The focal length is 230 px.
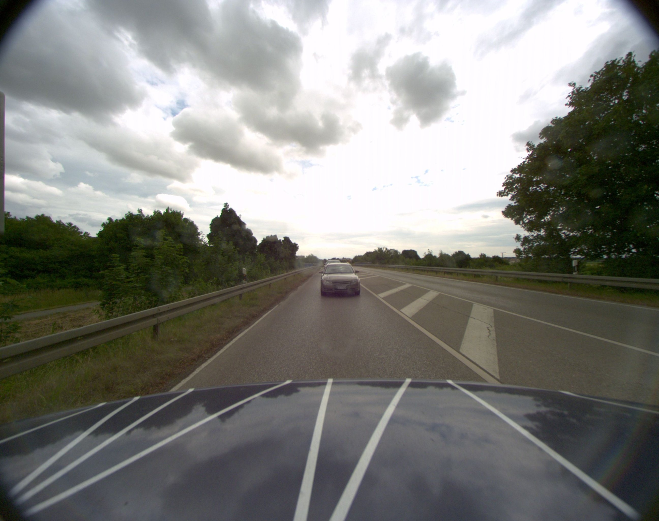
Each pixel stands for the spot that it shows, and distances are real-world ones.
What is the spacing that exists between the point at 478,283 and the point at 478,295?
4898 mm

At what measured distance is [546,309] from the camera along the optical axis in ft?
22.5

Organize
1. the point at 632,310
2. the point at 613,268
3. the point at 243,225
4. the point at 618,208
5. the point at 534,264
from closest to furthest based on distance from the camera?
the point at 632,310, the point at 618,208, the point at 613,268, the point at 534,264, the point at 243,225

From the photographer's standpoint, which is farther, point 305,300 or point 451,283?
point 451,283

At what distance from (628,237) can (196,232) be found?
3322 centimetres

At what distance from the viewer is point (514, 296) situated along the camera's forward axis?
9.29m

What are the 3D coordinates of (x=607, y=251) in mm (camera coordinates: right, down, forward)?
(12305, -496, 10310)

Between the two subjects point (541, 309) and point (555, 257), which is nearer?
point (541, 309)

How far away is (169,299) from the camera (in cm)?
697

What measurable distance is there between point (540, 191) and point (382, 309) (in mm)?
10980

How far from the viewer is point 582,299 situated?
8128 mm

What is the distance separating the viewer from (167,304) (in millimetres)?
6900

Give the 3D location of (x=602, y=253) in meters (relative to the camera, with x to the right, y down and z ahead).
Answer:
(12.96, -0.47, 11.04)

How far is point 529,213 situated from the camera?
40.9 feet

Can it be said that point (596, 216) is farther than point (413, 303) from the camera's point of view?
Yes

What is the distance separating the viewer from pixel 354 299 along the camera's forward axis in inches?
380

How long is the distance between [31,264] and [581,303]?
150 feet

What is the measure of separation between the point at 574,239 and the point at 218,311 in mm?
14401

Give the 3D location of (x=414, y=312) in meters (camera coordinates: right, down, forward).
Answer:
(2.59, 1.52, 7.15)

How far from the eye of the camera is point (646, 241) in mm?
8024

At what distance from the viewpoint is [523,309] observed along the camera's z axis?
7.04 meters

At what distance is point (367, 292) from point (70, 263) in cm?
3846

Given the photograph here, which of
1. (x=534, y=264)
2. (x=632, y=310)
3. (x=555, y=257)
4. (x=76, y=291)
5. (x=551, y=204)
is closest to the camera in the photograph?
(x=632, y=310)
